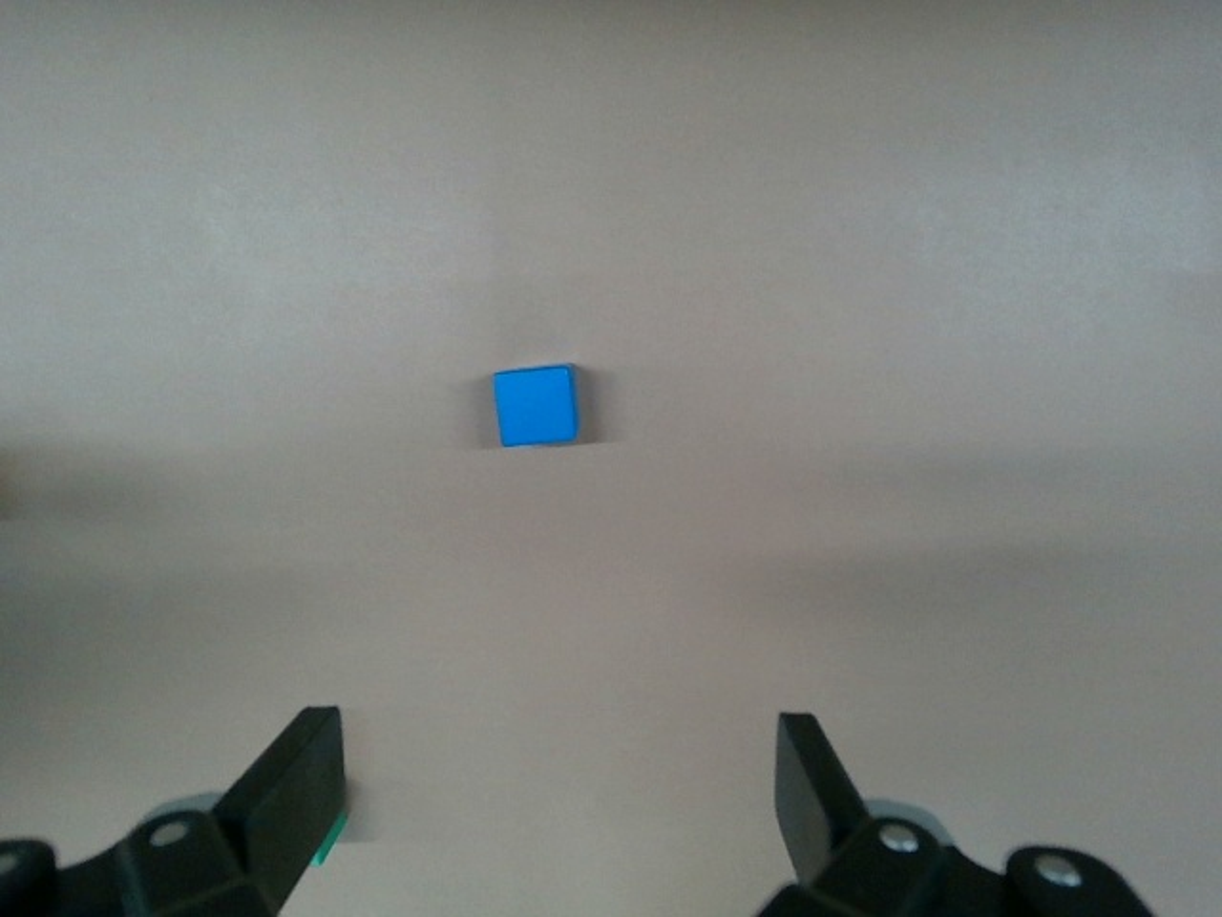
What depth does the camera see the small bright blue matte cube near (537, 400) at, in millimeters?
481 mm.
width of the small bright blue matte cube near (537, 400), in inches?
2.1 in.
